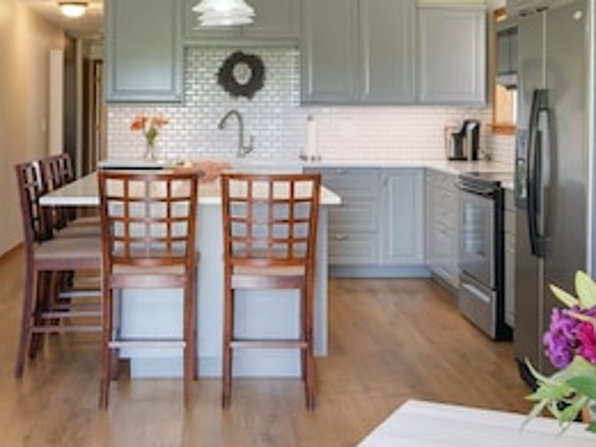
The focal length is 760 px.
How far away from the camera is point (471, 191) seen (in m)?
4.72

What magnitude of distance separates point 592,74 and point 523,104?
0.70 m

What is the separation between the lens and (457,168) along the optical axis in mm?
5521

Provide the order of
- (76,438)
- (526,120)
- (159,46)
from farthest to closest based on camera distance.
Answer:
(159,46) → (526,120) → (76,438)

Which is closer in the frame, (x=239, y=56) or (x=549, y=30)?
(x=549, y=30)

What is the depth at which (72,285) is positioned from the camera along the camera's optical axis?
15.6ft

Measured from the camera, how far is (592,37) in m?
3.04

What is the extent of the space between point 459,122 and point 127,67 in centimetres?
277

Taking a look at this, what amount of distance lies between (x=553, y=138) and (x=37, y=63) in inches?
223

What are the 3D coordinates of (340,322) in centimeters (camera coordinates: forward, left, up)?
(481, -25, -58)

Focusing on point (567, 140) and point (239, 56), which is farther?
point (239, 56)

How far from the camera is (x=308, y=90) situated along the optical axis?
5.95 metres

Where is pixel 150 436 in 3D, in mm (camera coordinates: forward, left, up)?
(3068, 585, -819)

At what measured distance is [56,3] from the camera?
260 inches

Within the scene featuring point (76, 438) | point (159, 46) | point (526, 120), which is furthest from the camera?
point (159, 46)

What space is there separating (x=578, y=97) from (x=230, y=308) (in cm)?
172

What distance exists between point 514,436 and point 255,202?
2086 millimetres

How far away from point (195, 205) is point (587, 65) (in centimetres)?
172

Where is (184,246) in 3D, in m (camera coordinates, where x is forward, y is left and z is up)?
(3.48, 0.52, -0.10)

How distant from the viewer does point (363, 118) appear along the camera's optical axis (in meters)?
6.30

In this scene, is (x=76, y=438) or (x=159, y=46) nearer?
(x=76, y=438)

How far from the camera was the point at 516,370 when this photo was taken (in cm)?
396

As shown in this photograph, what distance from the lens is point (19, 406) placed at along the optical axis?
3.34 m
